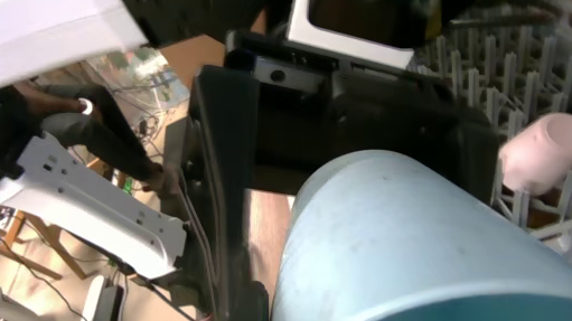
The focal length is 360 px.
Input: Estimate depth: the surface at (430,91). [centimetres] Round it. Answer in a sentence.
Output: Seen from the camera, the surface at (430,91) lies at a depth of 15 centimetres.
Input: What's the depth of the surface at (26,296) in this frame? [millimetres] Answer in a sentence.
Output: The depth of the surface at (26,296) is 1983 millimetres.
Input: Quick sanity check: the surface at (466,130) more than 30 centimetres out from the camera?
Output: No.
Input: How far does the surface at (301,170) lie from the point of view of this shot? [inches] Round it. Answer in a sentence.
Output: The surface at (301,170) is at a depth of 6 inches.
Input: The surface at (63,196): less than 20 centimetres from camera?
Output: No.
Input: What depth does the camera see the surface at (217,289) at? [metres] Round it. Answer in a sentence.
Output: Measured from the camera, the surface at (217,289) is 0.10 metres away.
